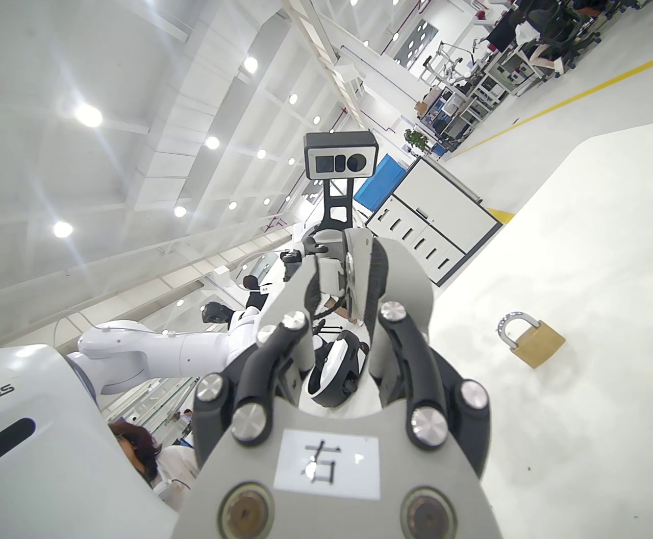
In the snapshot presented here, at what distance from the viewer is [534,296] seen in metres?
0.31

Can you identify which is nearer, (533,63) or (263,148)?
(533,63)

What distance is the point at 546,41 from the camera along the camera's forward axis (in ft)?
9.35

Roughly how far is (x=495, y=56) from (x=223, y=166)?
5.39 m

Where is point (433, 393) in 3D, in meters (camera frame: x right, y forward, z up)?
(0.027, 0.061, -0.035)

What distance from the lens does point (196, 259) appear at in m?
5.29

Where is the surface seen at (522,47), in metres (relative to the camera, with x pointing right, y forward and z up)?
(2.963, 3.417, 3.287)

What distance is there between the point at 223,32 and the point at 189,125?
46.12 inches

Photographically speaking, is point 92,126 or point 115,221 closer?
point 92,126

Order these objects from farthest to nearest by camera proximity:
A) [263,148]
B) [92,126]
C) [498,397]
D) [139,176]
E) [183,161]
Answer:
1. [263,148]
2. [183,161]
3. [139,176]
4. [92,126]
5. [498,397]

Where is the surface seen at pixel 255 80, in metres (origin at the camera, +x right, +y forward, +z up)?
(-1.182, 3.629, 2.779)

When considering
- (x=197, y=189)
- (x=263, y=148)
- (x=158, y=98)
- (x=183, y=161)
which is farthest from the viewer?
(x=263, y=148)

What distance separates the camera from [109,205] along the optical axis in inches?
117.94

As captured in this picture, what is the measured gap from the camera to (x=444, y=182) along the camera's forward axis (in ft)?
6.66

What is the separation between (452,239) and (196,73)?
3422 millimetres

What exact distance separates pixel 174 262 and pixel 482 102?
7.46 meters

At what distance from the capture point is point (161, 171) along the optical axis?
10.402 ft

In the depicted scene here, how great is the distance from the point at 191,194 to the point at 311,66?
10.884 feet

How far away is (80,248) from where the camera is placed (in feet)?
9.78

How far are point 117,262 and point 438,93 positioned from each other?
7022 mm

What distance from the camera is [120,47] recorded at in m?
2.03

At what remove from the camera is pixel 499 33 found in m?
3.59

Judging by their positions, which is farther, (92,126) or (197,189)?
(197,189)
